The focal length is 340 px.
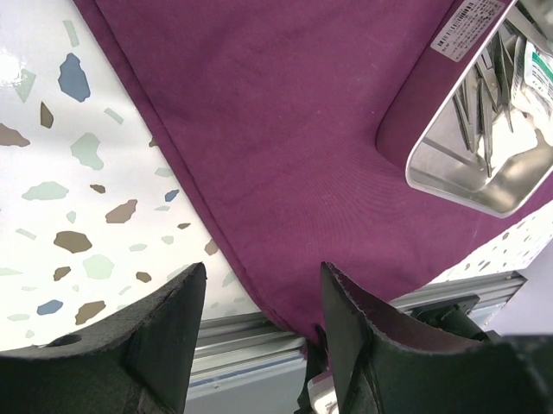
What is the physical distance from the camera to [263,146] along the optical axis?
22.7cm

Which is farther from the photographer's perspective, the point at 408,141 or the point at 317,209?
the point at 317,209

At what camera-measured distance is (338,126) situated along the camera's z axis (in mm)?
246

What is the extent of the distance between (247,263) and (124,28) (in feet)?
0.62

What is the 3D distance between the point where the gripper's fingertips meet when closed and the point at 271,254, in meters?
0.15

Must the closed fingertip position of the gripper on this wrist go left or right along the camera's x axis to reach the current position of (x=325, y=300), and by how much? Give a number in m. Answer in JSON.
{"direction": "right", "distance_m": 0.025}

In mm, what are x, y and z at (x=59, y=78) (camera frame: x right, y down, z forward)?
(-104, -62, 155)

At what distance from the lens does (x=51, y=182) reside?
0.18 metres

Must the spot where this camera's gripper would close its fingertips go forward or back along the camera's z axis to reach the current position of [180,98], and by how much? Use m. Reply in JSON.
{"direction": "forward", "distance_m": 0.035}

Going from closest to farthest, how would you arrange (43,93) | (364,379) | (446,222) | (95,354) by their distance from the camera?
(95,354) → (364,379) → (43,93) → (446,222)

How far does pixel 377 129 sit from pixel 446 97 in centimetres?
5.9

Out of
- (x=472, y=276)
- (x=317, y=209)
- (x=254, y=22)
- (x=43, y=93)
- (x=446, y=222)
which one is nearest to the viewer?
(x=43, y=93)

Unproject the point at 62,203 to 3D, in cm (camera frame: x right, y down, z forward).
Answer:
(-12.5, -0.4, 18.9)

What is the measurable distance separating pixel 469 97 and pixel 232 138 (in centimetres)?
21.4

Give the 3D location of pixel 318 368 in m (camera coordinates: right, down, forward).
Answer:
(0.038, 0.166, 0.350)

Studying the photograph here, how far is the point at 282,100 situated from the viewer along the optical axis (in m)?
0.21

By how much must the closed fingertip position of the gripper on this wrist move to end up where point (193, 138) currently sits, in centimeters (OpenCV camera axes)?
(-4.5, -6.7, 5.2)

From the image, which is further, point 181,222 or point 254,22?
point 181,222

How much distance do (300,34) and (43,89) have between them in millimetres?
135

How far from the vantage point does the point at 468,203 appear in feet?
1.04

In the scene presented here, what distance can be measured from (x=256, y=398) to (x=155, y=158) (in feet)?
1.23

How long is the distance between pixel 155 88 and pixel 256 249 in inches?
5.92

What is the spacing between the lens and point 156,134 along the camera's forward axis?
7.45 inches

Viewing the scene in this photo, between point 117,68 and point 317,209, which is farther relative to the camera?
point 317,209

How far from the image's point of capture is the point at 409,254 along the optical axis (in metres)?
0.41

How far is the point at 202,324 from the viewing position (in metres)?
0.31

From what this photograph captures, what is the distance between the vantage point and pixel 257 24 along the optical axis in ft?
0.59
